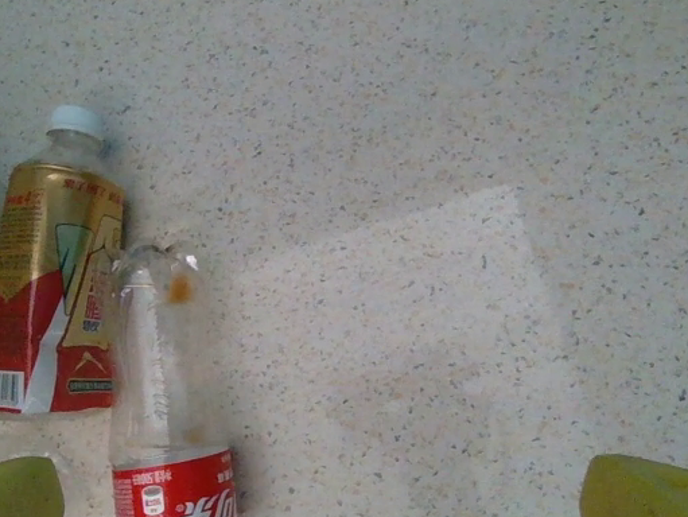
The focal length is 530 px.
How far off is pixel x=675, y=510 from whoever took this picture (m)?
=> Pixel x=675, y=510 is at a depth of 0.072 metres.
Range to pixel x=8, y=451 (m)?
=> From where the picture was taken, pixel x=8, y=451 is about 0.316 metres away.
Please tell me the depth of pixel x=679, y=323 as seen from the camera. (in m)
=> Pixel x=679, y=323 is at a depth of 0.280 metres.
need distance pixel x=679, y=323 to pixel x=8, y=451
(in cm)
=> The distance separating pixel x=679, y=323 and pixel x=8, y=451 is roughly 40.0 centimetres.
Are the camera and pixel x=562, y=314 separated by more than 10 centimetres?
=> Yes.
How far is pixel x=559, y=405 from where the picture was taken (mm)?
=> In this image, the depth of pixel x=559, y=405 is roughly 280 millimetres.
